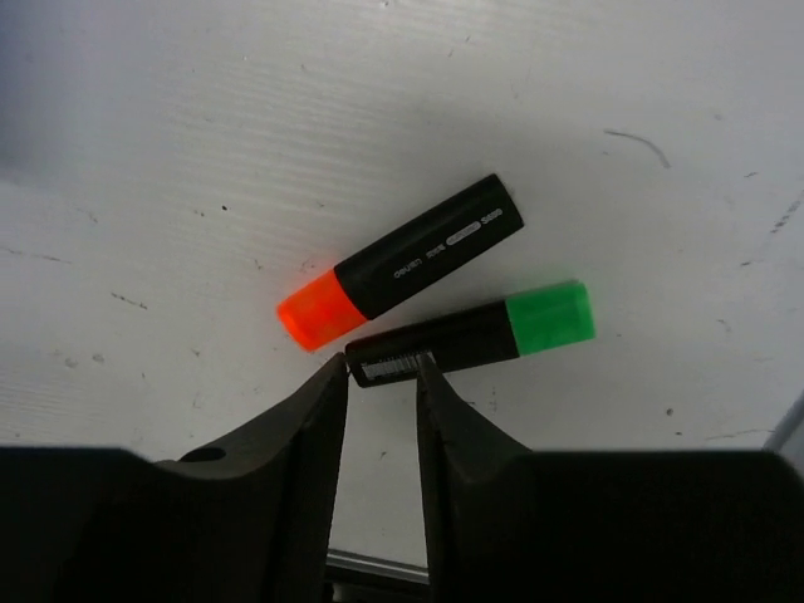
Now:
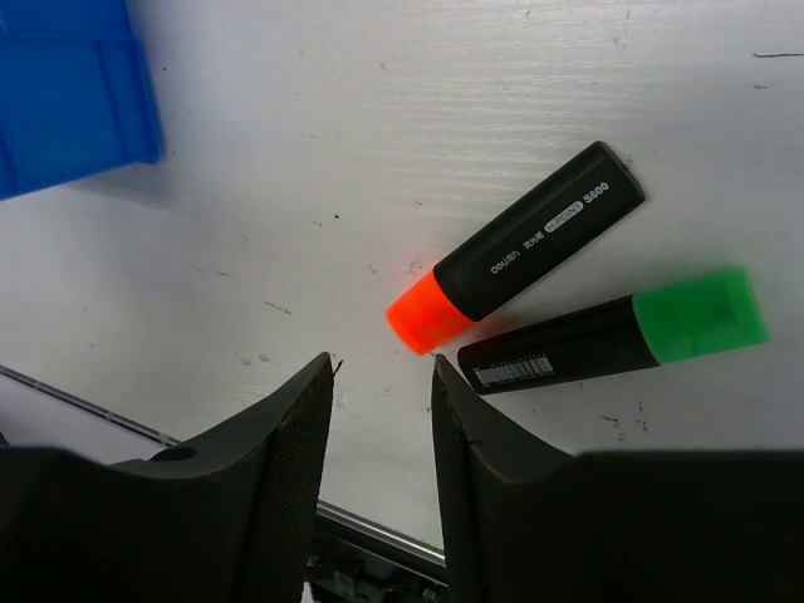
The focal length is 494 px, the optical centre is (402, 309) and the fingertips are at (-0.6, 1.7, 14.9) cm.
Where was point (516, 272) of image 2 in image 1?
[414, 277]
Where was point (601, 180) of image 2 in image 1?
[496, 206]
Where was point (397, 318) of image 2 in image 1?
[289, 315]
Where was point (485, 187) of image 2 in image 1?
[387, 198]
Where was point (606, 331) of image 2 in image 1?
[484, 329]
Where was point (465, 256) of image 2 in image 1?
[368, 260]
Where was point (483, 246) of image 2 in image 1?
[387, 252]
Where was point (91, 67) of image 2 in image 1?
out of view
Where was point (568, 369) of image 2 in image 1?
[448, 362]
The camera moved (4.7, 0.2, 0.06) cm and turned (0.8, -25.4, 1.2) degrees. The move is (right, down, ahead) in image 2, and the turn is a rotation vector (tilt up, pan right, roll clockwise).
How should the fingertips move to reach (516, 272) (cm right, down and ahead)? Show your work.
Match in image 1: (414, 277)
Lens distortion: small
Without the rotation = (414, 277) rotated by (-0.8, 25.4, -1.2) degrees = (651, 278)
Parallax in x = 651 - 516 = 135 px
Pixels from centre = 651 - 402 = 249 px
Depth = (focal length * move right - pixels from centre * move ahead) / parallax = (494 * 4.7 - 249 * 0.06) / 135 = (2321.8 - 14.94) / 135 = 2306.86 / 135 = 17.1 cm
Right of the camera = (x - centre x) * depth / focal length = (516 - 402) * 17.1 / 494 = 3.9 cm
Down from the camera = (y - centre y) * depth / focal length = (272 - 309) * 17.1 / 494 = -1.3 cm
From the fingertips = (right, down, depth) - fingertips = (3.9, -1.3, 17.1) - (-0.6, 1.7, 14.9) = (4.5, -3.0, 2.2) cm
Between the fingers? no
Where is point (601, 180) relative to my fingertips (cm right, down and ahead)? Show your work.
Match in image 1: (496, 206)
Lens distortion: small
Without the rotation = (496, 206) rotated by (-0.8, 25.4, -1.2) degrees = (759, 187)
Parallax in x = 759 - 601 = 158 px
Pixels from centre = 759 - 402 = 357 px
Depth = (focal length * move right - pixels from centre * move ahead) / parallax = (494 * 4.7 - 357 * 0.06) / 158 = (2321.8 - 21.42) / 158 = 2300.38 / 158 = 14.6 cm
Right of the camera = (x - centre x) * depth / focal length = (601 - 402) * 14.6 / 494 = 5.9 cm
Down from the camera = (y - centre y) * depth / focal length = (180 - 309) * 14.6 / 494 = -3.8 cm
From the fingertips = (right, down, depth) - fingertips = (5.9, -3.8, 14.6) - (-0.6, 1.7, 14.9) = (6.5, -5.5, -0.3) cm
Between the fingers? no
